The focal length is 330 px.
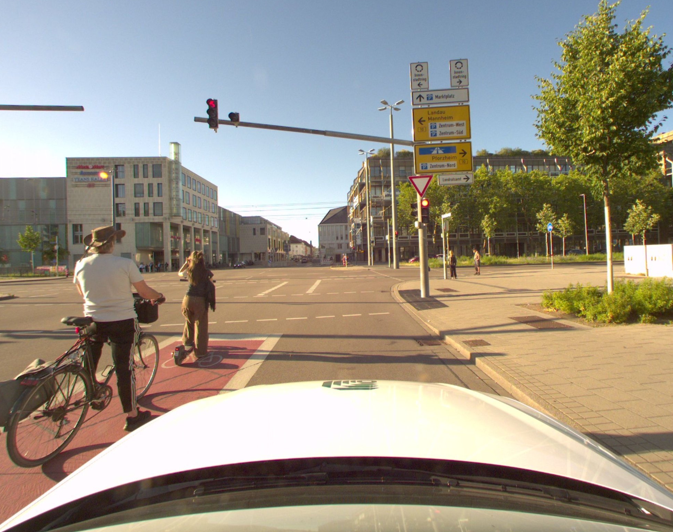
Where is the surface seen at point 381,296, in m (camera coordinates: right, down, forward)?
(1.59, 1.06, 11.82)

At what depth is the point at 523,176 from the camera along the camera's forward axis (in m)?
61.4

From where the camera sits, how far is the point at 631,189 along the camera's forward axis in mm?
57335

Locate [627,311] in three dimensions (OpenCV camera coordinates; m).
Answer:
(5.48, 0.85, 6.20)

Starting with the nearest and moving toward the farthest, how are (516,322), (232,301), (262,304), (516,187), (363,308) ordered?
(516,322) < (363,308) < (262,304) < (232,301) < (516,187)

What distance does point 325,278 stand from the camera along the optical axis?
21485mm

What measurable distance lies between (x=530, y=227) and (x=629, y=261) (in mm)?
57617

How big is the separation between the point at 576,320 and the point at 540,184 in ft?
192

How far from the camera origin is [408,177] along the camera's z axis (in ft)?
36.7

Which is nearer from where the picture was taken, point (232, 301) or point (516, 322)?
point (516, 322)

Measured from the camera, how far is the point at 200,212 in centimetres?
7715

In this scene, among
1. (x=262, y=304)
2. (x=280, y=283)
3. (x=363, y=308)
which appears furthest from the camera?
(x=280, y=283)

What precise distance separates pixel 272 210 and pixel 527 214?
47.4m

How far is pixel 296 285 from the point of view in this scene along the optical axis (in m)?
17.4

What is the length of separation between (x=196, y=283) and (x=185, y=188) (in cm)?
7255

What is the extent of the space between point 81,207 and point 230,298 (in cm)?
6561

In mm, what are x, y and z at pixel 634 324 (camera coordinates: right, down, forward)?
(5282, 1023, 5830)

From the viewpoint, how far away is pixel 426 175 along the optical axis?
11.1 meters

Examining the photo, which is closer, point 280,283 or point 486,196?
point 280,283

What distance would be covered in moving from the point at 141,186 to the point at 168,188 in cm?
452

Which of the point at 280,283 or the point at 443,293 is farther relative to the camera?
the point at 280,283

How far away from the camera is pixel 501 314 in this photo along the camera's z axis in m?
7.45

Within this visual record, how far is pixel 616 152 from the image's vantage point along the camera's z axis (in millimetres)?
7002
